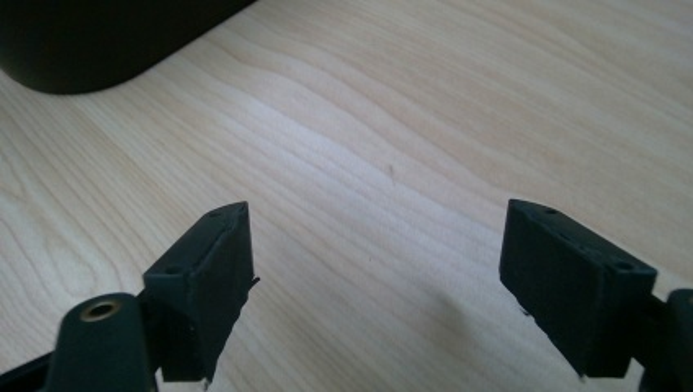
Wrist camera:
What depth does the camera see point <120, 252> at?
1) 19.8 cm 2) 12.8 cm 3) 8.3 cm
2
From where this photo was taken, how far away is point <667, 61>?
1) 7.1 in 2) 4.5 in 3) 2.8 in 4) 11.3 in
1
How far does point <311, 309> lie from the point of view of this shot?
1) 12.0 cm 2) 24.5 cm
1
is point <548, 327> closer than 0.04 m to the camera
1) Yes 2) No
2
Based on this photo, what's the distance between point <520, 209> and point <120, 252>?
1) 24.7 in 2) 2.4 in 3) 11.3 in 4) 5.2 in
4
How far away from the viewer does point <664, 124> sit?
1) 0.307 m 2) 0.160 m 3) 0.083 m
2
